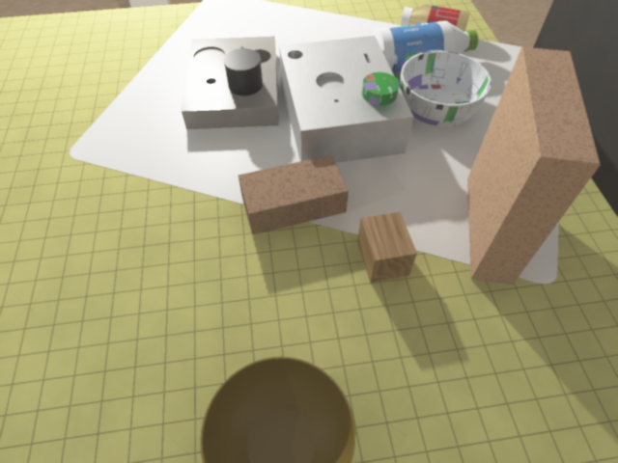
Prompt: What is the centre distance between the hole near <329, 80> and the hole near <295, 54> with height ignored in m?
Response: About 0.073m.

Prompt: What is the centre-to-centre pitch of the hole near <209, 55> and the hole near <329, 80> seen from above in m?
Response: About 0.201m.

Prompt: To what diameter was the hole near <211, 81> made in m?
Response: About 0.016m.

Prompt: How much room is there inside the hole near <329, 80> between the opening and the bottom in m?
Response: About 0.008m.

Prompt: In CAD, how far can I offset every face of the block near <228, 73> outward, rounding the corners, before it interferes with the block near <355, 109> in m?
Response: About 0.006m.

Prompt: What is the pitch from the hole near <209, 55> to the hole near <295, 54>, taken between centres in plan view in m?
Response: About 0.135m.

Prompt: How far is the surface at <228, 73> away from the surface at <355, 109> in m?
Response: About 0.178m.

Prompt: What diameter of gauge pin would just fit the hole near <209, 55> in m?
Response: About 0.047m.

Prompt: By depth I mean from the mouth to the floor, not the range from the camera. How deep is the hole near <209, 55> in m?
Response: About 0.004m.

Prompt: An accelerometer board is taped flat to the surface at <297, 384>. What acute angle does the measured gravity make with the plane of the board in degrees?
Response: About 39 degrees.

